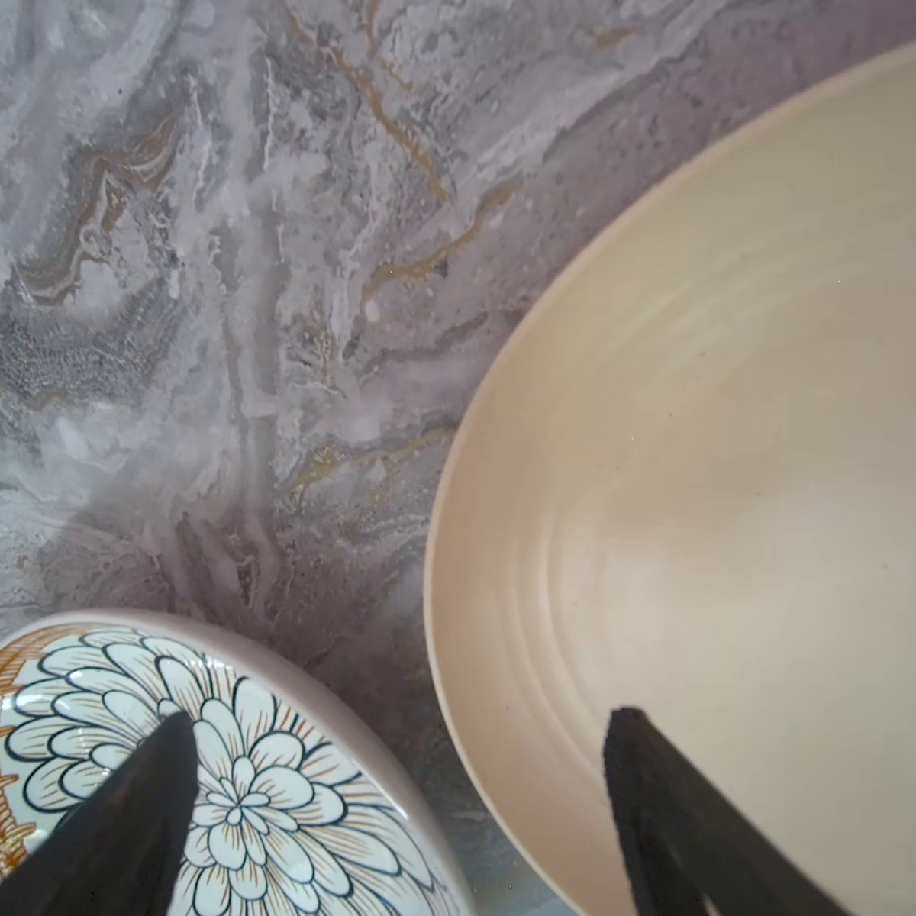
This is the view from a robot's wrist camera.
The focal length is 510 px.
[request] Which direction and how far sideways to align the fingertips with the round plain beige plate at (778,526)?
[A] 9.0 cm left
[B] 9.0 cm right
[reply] [B]
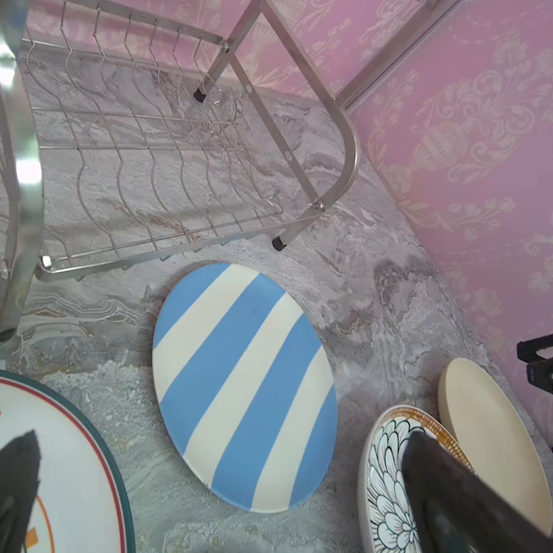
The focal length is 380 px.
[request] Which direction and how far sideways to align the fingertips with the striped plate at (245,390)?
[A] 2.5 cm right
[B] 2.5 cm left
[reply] [A]
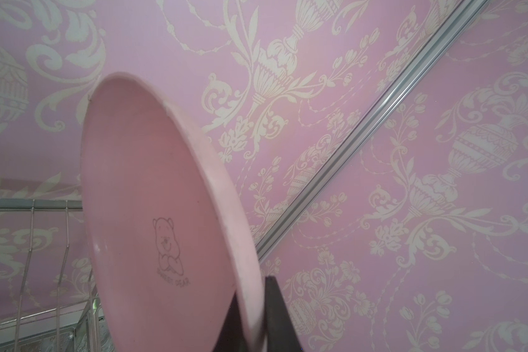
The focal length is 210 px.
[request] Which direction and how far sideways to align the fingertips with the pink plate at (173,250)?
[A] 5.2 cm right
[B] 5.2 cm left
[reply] [B]
